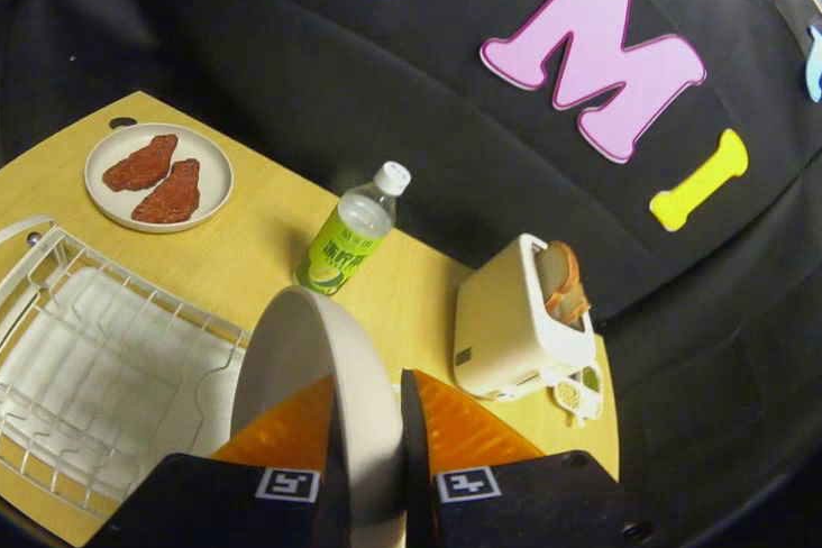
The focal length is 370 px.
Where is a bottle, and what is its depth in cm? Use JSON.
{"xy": [353, 234], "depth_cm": 34.8}
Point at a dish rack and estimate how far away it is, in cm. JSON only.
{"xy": [87, 371], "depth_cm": 22.7}
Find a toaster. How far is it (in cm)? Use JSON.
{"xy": [512, 328], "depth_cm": 38.8}
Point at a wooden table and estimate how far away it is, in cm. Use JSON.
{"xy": [238, 241], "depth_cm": 43.3}
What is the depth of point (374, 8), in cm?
43.6
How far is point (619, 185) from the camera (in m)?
0.606
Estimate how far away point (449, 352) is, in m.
0.475
